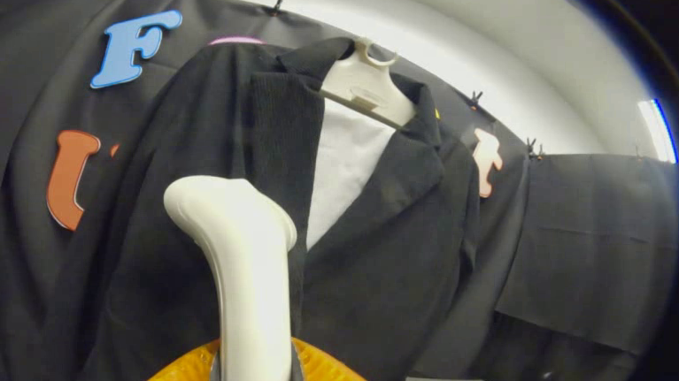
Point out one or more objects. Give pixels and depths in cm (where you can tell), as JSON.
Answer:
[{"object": "cream plastic garment steamer", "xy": [246, 322], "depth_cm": 9.7}, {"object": "white hanger", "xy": [364, 87]}, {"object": "black jacket", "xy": [182, 241]}]

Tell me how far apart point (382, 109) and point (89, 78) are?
0.75 metres

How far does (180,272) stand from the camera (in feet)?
0.59

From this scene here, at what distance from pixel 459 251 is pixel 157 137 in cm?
34.7

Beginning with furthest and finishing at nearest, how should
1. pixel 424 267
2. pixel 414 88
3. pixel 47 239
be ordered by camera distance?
pixel 47 239 → pixel 414 88 → pixel 424 267

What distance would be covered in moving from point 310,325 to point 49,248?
0.76m

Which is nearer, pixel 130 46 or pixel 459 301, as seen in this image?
pixel 130 46

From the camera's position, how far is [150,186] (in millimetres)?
188

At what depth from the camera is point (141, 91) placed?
558 millimetres

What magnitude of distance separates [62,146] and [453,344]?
1491 mm

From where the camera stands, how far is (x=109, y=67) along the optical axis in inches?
19.78

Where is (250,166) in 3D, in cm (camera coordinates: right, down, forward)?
(-6.9, -2.3, 21.8)

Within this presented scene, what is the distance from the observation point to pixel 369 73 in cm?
31.9

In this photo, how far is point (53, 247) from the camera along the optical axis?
441 mm

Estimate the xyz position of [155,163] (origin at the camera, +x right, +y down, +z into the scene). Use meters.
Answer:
(-0.145, -0.030, 0.195)

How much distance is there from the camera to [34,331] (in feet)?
1.14

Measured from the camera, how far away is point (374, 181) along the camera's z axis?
0.26 meters

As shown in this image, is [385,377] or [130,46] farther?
[130,46]
